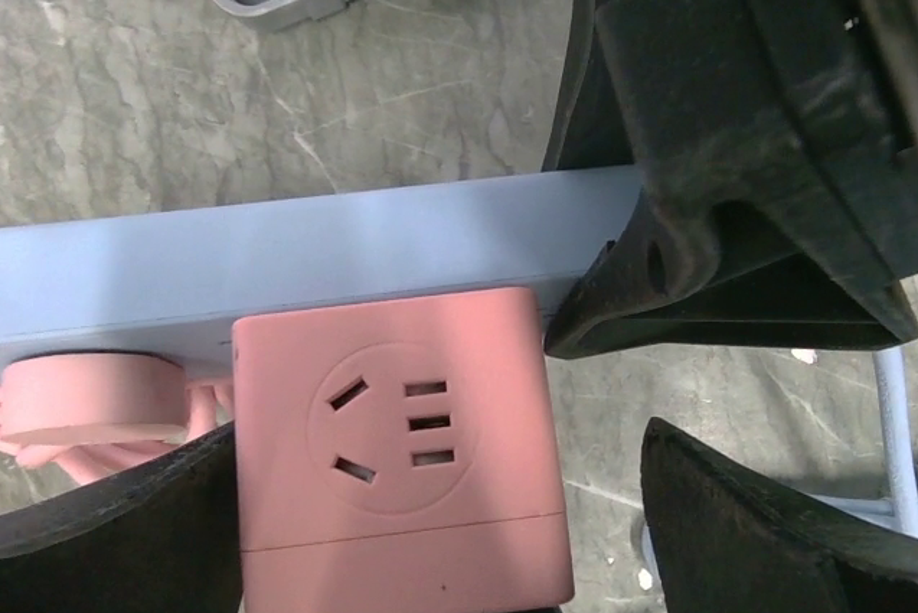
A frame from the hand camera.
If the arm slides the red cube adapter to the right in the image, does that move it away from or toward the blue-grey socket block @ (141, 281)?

away from

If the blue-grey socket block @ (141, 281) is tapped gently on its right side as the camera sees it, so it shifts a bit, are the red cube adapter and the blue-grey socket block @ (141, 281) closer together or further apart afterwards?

further apart

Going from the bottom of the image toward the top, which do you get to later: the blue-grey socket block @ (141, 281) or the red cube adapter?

the blue-grey socket block

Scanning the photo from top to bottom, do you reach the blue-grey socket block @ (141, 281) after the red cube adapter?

no

